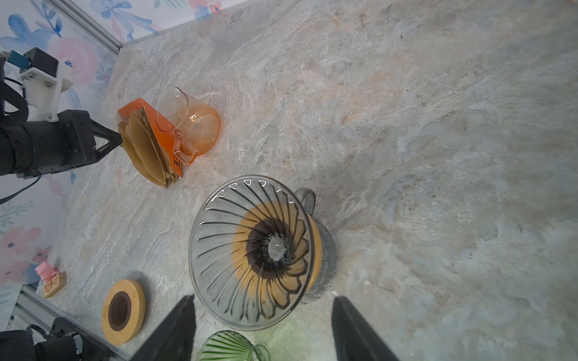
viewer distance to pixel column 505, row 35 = 33 cm
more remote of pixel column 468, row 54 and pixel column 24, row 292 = Pixel column 24, row 292
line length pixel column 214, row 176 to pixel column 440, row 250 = 36 cm
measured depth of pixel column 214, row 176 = 42 cm
